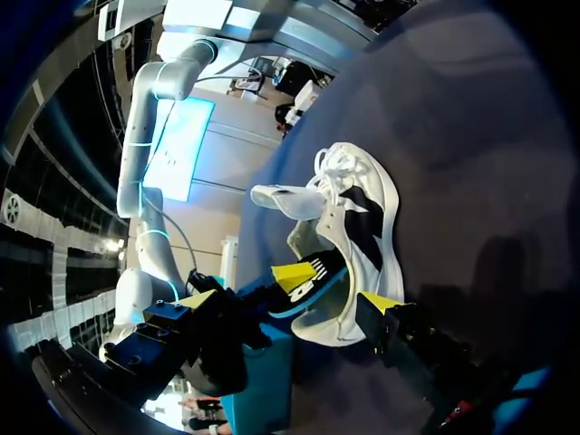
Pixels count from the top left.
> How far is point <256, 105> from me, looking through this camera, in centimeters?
271.1 centimeters
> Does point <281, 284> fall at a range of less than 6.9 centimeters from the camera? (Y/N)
N
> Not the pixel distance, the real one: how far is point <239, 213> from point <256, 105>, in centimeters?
185.7 centimeters
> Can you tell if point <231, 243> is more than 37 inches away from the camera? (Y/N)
Y
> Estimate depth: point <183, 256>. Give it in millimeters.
1949 millimeters
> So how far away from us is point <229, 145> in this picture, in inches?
94.1 inches
